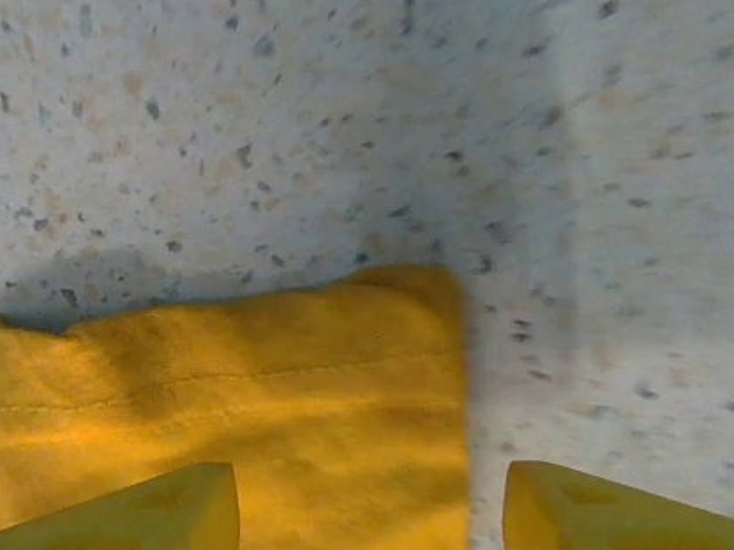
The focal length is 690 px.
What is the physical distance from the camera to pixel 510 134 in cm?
10.9

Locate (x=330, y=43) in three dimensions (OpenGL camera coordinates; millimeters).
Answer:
(-6, 37, -108)

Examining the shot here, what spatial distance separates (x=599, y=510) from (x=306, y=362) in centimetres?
5.4

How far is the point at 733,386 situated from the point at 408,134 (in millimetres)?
67

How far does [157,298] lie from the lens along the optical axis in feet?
0.385

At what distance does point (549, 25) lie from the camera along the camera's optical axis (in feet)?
0.346

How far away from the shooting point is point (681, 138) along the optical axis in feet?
0.351

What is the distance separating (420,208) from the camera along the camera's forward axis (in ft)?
0.366

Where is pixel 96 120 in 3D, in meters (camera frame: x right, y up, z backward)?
(-0.045, 0.026, -0.113)

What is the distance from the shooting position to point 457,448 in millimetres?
116

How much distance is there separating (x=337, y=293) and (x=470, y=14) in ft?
0.160

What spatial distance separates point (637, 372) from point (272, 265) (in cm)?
6.2

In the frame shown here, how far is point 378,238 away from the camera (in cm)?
11.3

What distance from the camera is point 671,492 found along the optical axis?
11.6 centimetres

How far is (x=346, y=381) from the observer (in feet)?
0.378

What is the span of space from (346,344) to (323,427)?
1.5 centimetres

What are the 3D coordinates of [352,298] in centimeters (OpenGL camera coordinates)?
(-0.2, -0.4, -11.2)

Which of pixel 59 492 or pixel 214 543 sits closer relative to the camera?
pixel 214 543

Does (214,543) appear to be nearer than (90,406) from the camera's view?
Yes

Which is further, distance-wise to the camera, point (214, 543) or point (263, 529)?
point (263, 529)

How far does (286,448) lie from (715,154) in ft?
0.276
